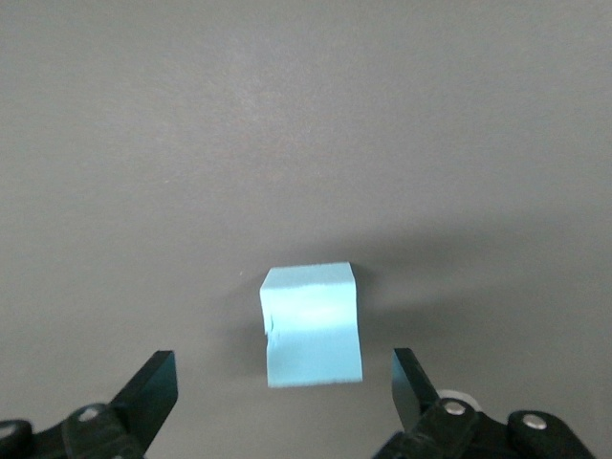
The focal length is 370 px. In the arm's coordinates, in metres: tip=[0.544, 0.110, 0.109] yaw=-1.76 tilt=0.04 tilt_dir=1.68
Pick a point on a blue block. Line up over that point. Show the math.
Blue block: at (309, 301)
Spot straight below the gripper: (293, 335)
Gap right in the image ≈ 0.010 m
Gap up in the image ≈ 0.019 m
Image right, in the arm's axes = (cos(yaw), sin(yaw)) = (cos(-1.76), sin(-1.76)) = (-0.188, -0.982)
Image up, in the arm's axes = (-sin(yaw), cos(yaw)) = (0.982, -0.188)
Move = gap right × image right + gap up × image up = 0.010 × (-0.188, -0.982) + 0.019 × (0.982, -0.188) = (0.017, -0.013) m
Target = tip + move = (0.544, 0.110) + (0.017, -0.013) = (0.561, 0.097) m
Distance to move = √(0.017² + (-0.013)²) = 0.021 m
Lined up to begin with (within 0.02 m)? 0.021 ≥ 0.02, so no
